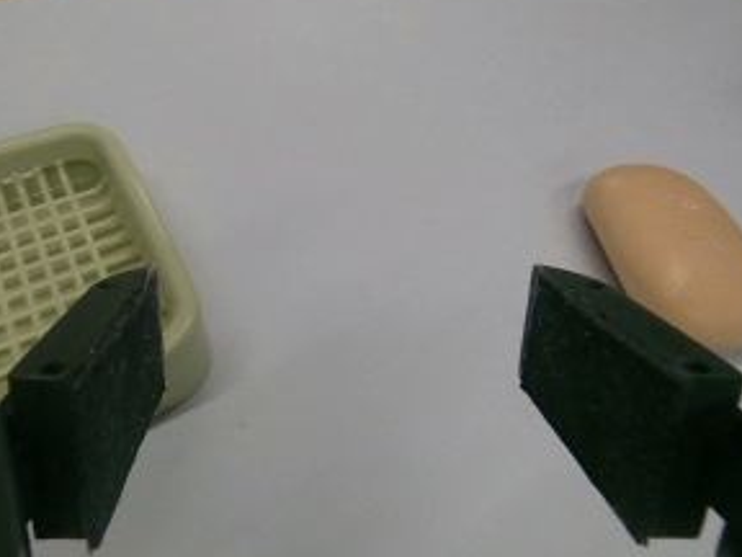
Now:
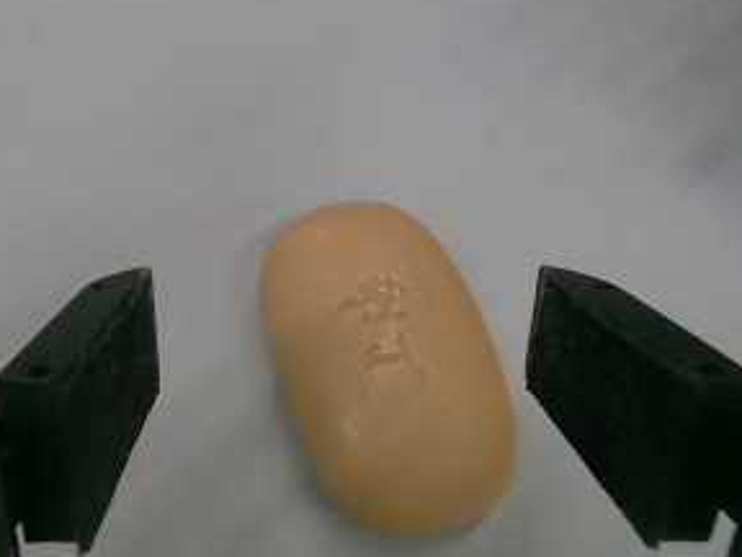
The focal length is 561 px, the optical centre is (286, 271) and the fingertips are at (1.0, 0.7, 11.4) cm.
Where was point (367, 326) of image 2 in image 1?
[678, 221]
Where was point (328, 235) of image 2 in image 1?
[633, 179]
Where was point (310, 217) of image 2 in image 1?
[613, 170]
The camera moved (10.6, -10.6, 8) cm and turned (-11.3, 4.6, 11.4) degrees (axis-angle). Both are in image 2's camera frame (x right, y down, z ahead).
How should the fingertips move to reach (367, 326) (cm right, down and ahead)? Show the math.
In image 1: (678, 221)
Lens distortion: small
With the camera's turn undone = (678, 221) rotated by (11.3, -4.6, -11.4) degrees = (604, 39)
Shift in y = 39 - 326 = -287 px
Pixels from centre = 39 - 271 = -232 px
Depth = (focal length × move down - pixels from centre × move ahead) / shift = (561 × (-10.6) - (-232) × 8) / (-287) = (-5946.6 - (-1856)) / (-287) = -4090.6 / (-287) = 14.3 cm
Right of the camera = (x - centre x) × depth / focal length = (367 - 286) × 14.3 / 561 = 2.1 cm
Down from the camera = (y - centre y) × depth / focal length = (326 - 271) × 14.3 / 561 = 1.4 cm
Offset = (right, down, depth) - fingertips = (2.1, 1.4, 14.3) - (1.0, 0.7, 11.4) = (1.1, 0.7, 2.9) cm
Between the fingers? no
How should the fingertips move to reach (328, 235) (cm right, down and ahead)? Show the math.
In image 1: (633, 179)
Lens distortion: small
With the camera's turn undone = (633, 179) rotated by (11.3, -4.6, -11.4) degrees = (558, 2)
Shift in y = 2 - 235 = -233 px
Pixels from centre = 2 - 271 = -269 px
Depth = (focal length × move down - pixels from centre × move ahead) / shift = (561 × (-10.6) - (-269) × 8) / (-233) = (-5946.6 - (-2152)) / (-233) = -3794.6 / (-233) = 16.3 cm
Right of the camera = (x - centre x) × depth / focal length = (328 - 286) × 16.3 / 561 = 1.2 cm
Down from the camera = (y - centre y) × depth / focal length = (235 - 271) × 16.3 / 561 = -1.0 cm
Offset = (right, down, depth) - fingertips = (1.2, -1.0, 16.3) - (1.0, 0.7, 11.4) = (0.2, -1.7, 4.9) cm
Between the fingers? no
